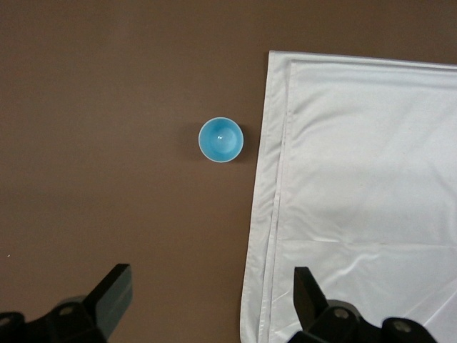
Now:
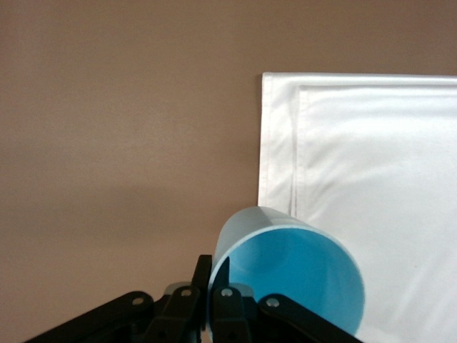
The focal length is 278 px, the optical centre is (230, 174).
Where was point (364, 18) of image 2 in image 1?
[336, 19]
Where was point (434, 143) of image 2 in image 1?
[378, 102]
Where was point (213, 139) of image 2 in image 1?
[235, 92]
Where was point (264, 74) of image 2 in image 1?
[270, 51]
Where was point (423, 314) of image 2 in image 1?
[365, 217]
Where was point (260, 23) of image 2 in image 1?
[269, 19]
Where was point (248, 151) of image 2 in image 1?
[257, 100]
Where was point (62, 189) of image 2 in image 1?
[137, 118]
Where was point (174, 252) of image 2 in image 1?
[205, 164]
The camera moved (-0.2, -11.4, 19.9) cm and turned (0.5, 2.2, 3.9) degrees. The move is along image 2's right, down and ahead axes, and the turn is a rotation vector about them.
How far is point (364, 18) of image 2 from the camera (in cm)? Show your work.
Match in image 1: (336, 19)
Lens distortion: small
With the camera's turn undone = (336, 19) rotated by (-0.5, -2.2, -3.9) degrees = (313, 18)
Shift in x = 313 - 364 = -51 px
Pixels from centre = 313 - 230 = 83 px
Depth = (focal length × move right - pixels from centre × move ahead) / shift = (278 × (-0.2) - 83 × 19.9) / (-51) = (-55.6 - 1651.7) / (-51) = -1707.3 / (-51) = 33.5 cm
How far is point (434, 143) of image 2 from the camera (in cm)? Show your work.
Match in image 1: (378, 102)
Lens distortion: small
With the camera's turn undone = (378, 102) rotated by (-0.5, -2.2, -3.9) degrees = (359, 97)
Shift in x = 359 - 434 = -75 px
Pixels from centre = 359 - 230 = 129 px
Depth = (focal length × move right - pixels from centre × move ahead) / shift = (278 × (-0.2) - 129 × 19.9) / (-75) = (-55.6 - 2567.1) / (-75) = -2622.7 / (-75) = 35.0 cm
